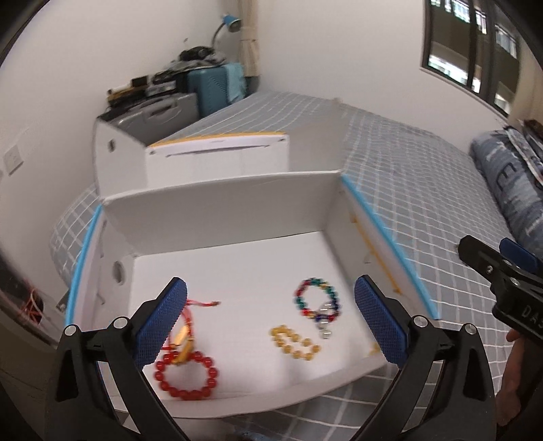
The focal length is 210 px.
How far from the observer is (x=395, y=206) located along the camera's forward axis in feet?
1.473

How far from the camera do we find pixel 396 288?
7.48 inches

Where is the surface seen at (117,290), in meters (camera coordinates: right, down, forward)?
(-0.202, 0.090, 0.211)

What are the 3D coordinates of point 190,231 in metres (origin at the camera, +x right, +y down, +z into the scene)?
(-0.114, 0.013, 0.284)

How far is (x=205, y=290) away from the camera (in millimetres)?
266

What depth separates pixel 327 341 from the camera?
225mm

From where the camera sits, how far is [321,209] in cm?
31.7

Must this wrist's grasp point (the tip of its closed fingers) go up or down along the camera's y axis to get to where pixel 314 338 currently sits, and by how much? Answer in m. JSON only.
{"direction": "down", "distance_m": 0.110}

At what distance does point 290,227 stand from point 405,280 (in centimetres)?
19.4

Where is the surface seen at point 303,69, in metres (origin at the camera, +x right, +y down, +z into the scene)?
(0.201, -0.913, 0.985)

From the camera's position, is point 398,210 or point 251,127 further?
point 251,127

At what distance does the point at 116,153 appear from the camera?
255 mm

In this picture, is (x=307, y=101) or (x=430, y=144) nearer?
(x=430, y=144)

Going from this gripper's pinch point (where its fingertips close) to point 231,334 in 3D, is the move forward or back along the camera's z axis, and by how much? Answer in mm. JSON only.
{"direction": "forward", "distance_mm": 96}

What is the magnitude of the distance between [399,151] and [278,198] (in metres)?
0.764

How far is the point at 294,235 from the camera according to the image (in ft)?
1.138

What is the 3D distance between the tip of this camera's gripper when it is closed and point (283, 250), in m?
0.195

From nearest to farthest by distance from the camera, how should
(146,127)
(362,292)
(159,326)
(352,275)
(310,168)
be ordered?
(159,326), (362,292), (352,275), (310,168), (146,127)

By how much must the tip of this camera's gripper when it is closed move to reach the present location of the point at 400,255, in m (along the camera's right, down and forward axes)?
(0.136, -0.001, 0.053)

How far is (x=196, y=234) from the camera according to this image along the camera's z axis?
0.292 m

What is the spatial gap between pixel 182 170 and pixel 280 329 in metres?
0.383

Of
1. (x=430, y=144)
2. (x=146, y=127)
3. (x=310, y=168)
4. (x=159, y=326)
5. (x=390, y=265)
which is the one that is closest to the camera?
(x=159, y=326)

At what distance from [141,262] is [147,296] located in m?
0.063

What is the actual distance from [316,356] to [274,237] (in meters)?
0.194

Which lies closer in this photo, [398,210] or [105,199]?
[105,199]

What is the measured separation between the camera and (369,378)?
181 millimetres

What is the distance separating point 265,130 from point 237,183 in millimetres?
593
